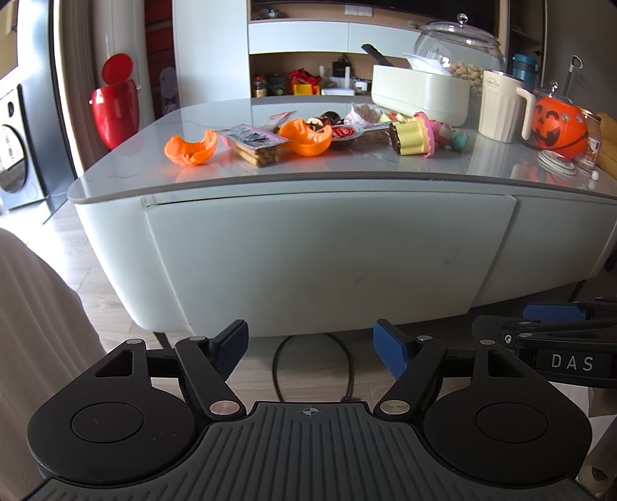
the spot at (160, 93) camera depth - 1309 mm.
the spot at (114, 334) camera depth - 543 mm.
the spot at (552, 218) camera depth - 337 mm.
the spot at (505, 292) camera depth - 436 mm.
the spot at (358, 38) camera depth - 1192 mm.
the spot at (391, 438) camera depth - 49 mm.
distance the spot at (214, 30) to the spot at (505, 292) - 1624 mm.
